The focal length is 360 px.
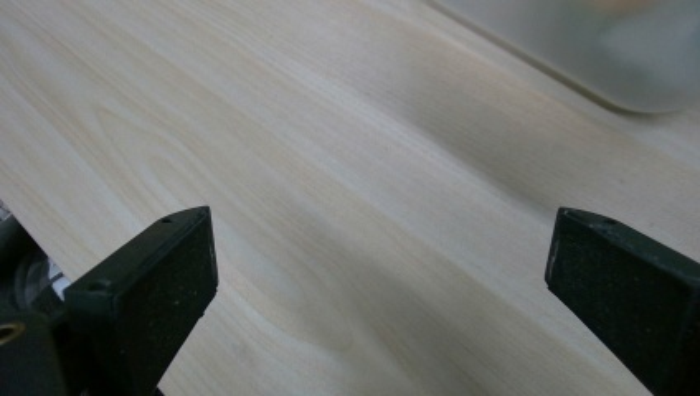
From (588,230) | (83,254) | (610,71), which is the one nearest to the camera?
(588,230)

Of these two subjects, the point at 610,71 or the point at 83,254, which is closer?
the point at 610,71

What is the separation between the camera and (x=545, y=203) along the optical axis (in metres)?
0.136

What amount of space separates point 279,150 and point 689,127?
162 millimetres

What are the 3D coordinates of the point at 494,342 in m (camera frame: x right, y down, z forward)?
(0.051, 0.051, 0.126)

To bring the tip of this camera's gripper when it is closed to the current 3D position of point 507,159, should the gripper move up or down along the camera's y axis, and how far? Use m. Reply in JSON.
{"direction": "up", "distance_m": 0.022}

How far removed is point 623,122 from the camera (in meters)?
0.139

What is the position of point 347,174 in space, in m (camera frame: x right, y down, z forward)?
(-0.001, -0.010, 0.154)

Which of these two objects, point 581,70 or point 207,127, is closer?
point 581,70

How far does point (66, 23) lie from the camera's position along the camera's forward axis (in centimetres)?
21.4

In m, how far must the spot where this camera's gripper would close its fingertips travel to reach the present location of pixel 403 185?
0.040

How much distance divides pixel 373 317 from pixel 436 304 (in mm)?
24

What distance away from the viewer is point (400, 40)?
0.168 metres

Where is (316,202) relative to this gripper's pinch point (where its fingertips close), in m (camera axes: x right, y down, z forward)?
(-0.023, -0.005, 0.041)

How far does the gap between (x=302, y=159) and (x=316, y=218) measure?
0.028 m

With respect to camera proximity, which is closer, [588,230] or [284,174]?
[588,230]

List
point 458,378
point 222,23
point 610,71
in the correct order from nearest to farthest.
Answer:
point 458,378
point 610,71
point 222,23

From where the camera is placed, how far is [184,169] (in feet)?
0.556

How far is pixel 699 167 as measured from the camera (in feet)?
0.427

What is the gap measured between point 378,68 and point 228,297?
0.121 metres

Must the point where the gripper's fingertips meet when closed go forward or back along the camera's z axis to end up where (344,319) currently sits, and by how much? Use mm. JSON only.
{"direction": "forward", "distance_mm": 25}

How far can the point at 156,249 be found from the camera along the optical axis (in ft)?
0.231

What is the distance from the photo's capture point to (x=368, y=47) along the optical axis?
0.558ft

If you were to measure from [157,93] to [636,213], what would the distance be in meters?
0.220

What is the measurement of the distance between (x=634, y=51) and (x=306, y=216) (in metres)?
0.151

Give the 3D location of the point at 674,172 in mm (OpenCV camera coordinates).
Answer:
(119, -9, 131)

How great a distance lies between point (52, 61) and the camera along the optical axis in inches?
8.14
